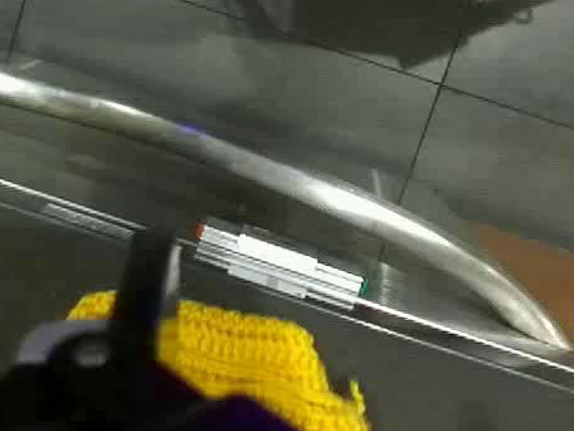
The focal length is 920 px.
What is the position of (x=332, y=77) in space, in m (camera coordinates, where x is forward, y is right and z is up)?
(1.439, 0.071, 0.217)

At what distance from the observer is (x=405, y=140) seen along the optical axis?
4.779 feet

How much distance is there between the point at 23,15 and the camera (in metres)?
1.42

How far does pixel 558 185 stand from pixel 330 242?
3.033ft

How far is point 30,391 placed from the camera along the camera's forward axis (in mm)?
114

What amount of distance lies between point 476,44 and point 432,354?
3.216 feet

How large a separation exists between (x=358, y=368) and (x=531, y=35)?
1.02m

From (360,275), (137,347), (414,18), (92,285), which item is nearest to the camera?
(137,347)

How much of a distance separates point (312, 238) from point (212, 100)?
83.8cm

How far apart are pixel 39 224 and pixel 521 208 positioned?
42.59 inches

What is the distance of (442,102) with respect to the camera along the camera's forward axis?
144.8 centimetres

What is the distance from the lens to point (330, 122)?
1.45m

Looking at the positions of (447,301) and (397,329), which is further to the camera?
(447,301)

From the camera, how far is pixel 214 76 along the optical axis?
4.716ft

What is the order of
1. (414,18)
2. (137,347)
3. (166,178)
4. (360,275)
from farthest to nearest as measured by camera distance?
(414,18) > (166,178) > (360,275) > (137,347)

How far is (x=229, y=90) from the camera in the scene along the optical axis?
1441 millimetres

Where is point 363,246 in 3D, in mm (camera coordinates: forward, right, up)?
(639, 52, -21)

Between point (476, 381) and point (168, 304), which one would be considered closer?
point (168, 304)

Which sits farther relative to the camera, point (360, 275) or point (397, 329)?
point (360, 275)

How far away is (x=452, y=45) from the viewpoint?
143.2cm

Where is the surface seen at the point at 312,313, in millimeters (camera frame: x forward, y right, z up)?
(538, 15, -56)

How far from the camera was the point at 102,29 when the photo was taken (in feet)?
4.67

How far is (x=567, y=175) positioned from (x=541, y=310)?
0.89 meters
